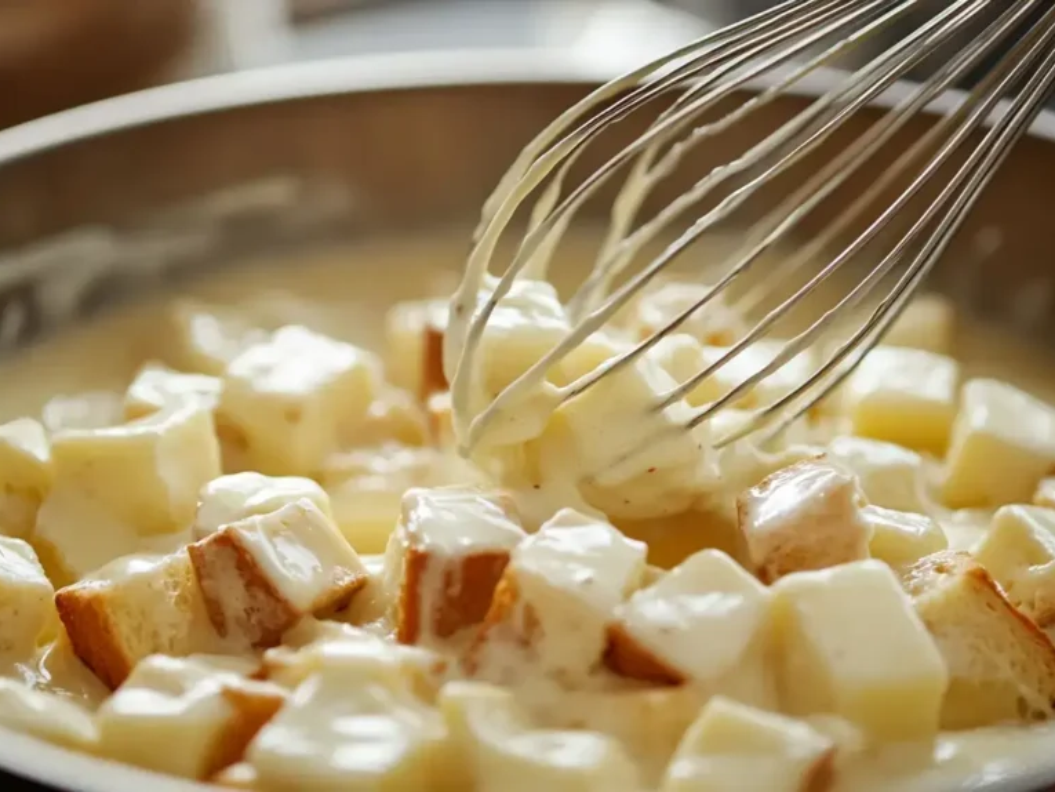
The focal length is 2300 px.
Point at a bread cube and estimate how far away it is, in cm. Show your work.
Location: (184, 716)
Endpoints: (99, 725), (282, 705)
Span in pixels = √((282 − 99)² + (725 − 705)²) = 184 px
Physical span ≈ 2.7 cm
Depth = focal length × physical span ÷ span in pixels = 2300 × 2.7 ÷ 184 = 33.8 cm
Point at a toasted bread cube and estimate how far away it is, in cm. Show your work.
Location: (353, 737)
Endpoints: (254, 738), (448, 737)
Span in pixels = √((448 − 254)² + (738 − 737)²) = 194 px
Physical span ≈ 2.8 cm
Depth = focal length × physical span ÷ span in pixels = 2300 × 2.8 ÷ 194 = 33.2 cm
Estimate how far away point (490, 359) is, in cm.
38.8
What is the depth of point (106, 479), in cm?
40.9
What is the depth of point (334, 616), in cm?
37.9
